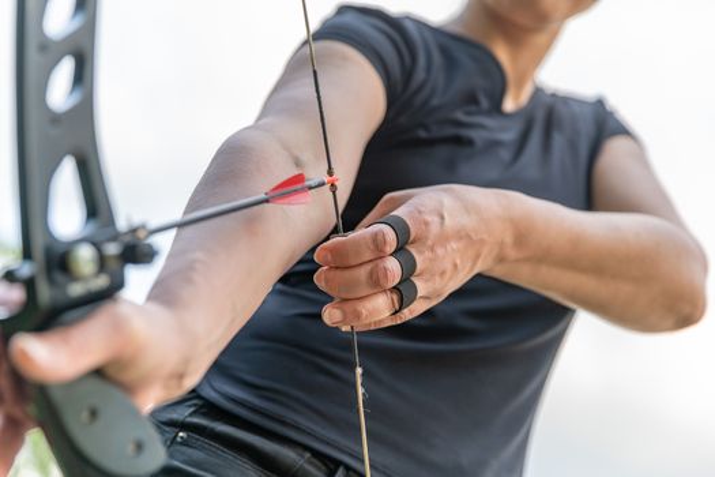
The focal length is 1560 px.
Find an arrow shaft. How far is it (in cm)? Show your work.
Pixel: (234, 206)
Endpoints: (146, 232), (326, 180)
Apparent size = sqrt((326 - 146)^2 + (232 - 180)^2) = 187 px
Actual size: about 15.0 cm
Depth = focal length * actual size / apparent size = 1560 * 15.0 / 187 = 125.1 cm
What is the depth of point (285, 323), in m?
1.731
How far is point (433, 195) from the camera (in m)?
1.508
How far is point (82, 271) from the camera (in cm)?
117.3
